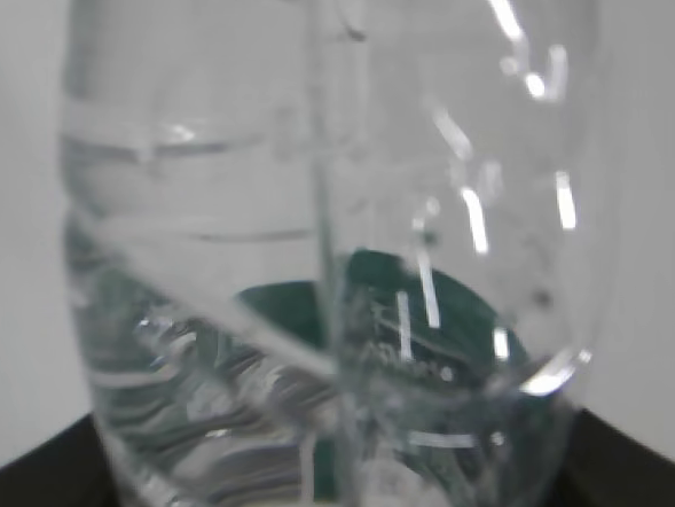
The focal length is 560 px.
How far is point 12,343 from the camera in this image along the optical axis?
0.327 metres

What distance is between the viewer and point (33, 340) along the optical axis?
329 mm

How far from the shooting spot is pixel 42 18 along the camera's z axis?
320 millimetres

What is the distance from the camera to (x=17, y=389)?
1.088 ft

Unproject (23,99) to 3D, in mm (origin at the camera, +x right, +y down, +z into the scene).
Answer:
(-179, -88, 320)

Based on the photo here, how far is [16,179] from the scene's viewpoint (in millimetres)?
321

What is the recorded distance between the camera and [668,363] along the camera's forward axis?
279mm

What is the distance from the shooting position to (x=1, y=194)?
321 mm

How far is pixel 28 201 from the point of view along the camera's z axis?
323 mm

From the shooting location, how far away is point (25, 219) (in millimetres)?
324
